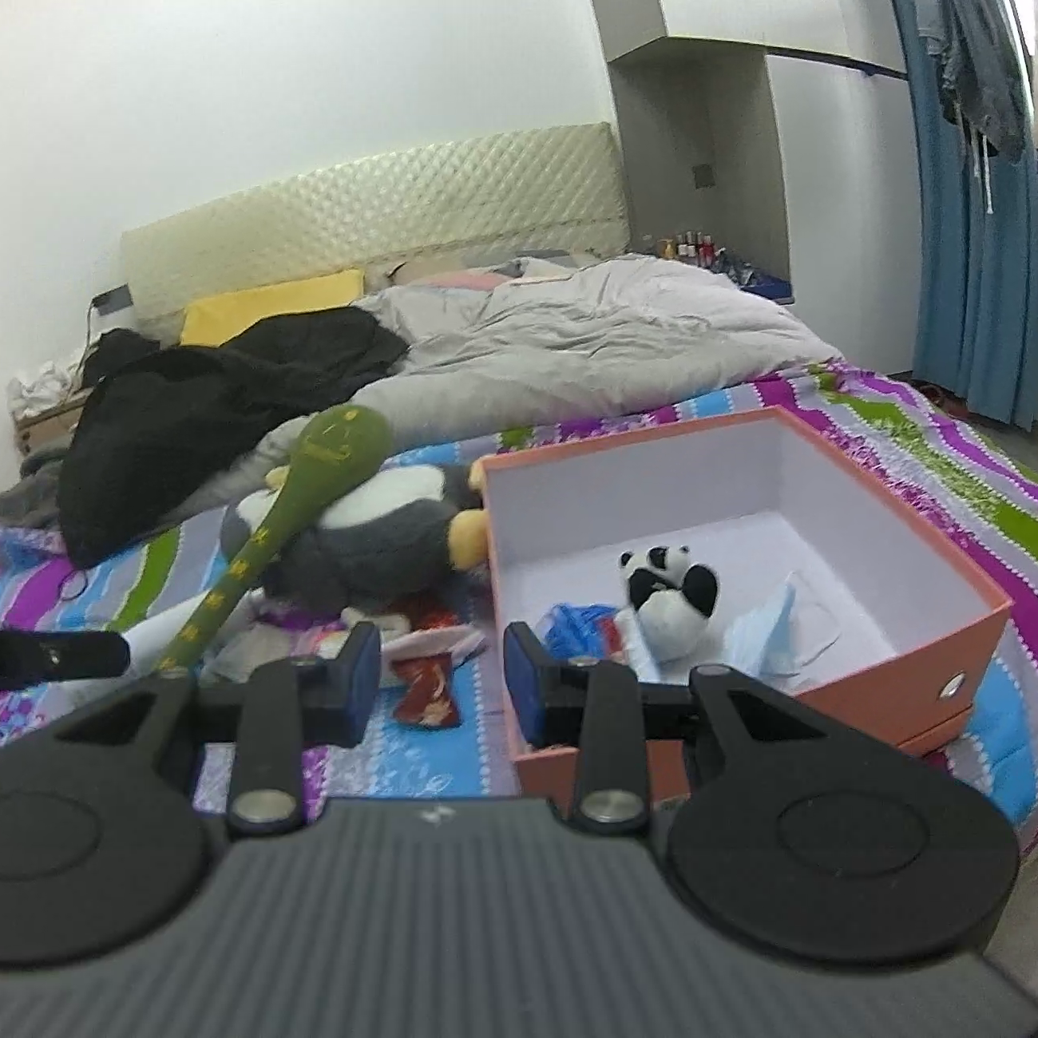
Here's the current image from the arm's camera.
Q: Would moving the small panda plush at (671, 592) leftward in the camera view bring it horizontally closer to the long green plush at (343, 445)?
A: yes
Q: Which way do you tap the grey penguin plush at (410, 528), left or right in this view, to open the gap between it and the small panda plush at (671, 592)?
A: left
